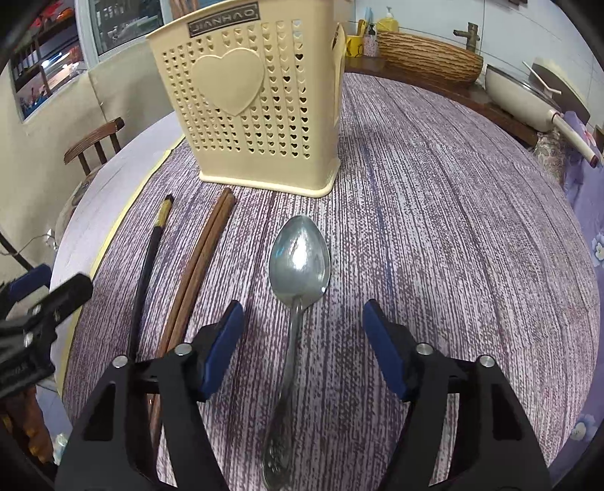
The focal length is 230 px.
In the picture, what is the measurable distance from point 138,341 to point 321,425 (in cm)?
12.3

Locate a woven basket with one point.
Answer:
(426, 57)

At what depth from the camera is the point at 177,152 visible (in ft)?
0.83

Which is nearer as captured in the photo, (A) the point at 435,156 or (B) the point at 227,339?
(B) the point at 227,339

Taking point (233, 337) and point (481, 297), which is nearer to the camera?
point (233, 337)

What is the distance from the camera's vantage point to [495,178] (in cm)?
19.6

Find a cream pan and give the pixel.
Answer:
(524, 98)

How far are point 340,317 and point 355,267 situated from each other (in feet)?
0.11

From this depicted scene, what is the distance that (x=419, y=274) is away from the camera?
136 millimetres

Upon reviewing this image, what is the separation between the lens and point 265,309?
12.9 centimetres

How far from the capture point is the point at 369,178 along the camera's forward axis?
0.639 feet

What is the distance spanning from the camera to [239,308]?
0.368 ft

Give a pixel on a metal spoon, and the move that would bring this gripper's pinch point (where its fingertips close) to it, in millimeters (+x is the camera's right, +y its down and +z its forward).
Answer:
[298,264], offset (-3, -25, -4)

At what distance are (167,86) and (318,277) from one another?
0.18 meters

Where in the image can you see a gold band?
(164, 213)

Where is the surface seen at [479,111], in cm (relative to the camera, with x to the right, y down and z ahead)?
(47.7, -35.5, 41.2)

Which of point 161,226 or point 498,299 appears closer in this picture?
point 498,299

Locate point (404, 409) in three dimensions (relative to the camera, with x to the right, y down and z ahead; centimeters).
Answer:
(5.3, 8.6, 8.9)

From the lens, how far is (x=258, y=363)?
0.362 feet

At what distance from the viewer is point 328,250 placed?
15.1cm
